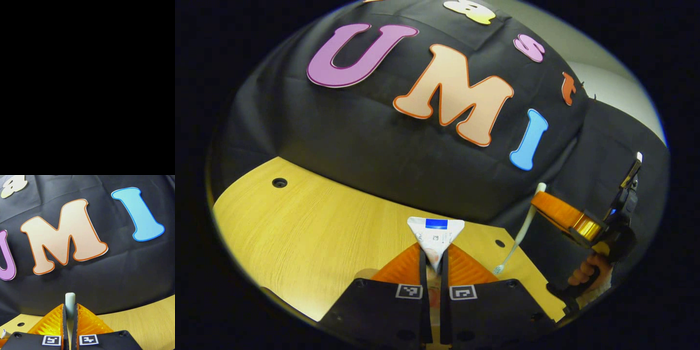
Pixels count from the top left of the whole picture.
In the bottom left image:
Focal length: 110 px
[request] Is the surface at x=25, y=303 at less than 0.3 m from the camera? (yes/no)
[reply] No
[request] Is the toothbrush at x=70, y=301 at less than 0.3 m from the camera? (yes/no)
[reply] Yes
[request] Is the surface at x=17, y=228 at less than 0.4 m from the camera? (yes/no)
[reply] No
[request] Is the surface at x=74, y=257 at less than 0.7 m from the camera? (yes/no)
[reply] Yes
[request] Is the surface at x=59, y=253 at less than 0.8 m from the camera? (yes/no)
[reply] Yes
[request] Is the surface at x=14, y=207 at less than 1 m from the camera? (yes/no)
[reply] Yes
